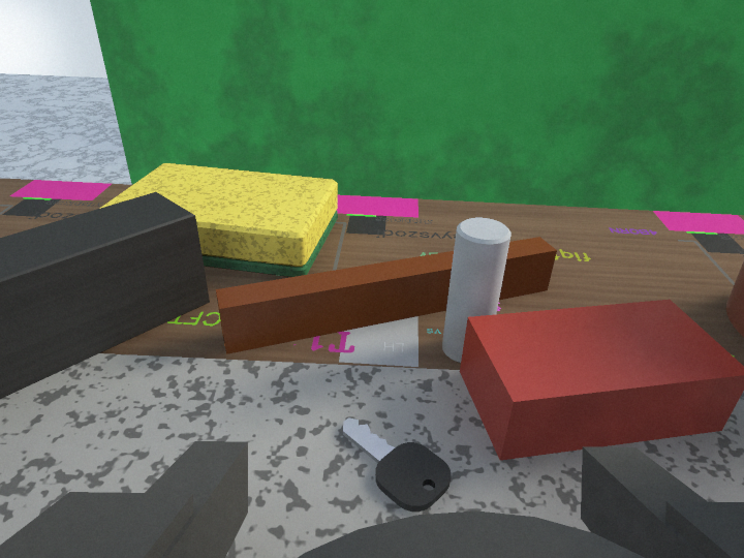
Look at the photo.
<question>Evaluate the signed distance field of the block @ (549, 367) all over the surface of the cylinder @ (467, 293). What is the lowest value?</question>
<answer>approximately 0.4 cm</answer>
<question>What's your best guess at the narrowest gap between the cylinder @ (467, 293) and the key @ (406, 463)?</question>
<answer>approximately 4.9 cm</answer>
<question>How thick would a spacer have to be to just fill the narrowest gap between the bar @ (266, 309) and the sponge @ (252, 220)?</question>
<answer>approximately 3.2 cm</answer>
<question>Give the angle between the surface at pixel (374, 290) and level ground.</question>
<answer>approximately 90 degrees</answer>
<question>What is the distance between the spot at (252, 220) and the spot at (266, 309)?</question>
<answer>approximately 6.8 cm</answer>
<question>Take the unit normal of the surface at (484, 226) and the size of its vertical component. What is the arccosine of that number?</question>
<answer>approximately 0 degrees</answer>
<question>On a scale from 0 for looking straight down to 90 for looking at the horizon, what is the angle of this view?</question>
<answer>approximately 57 degrees</answer>
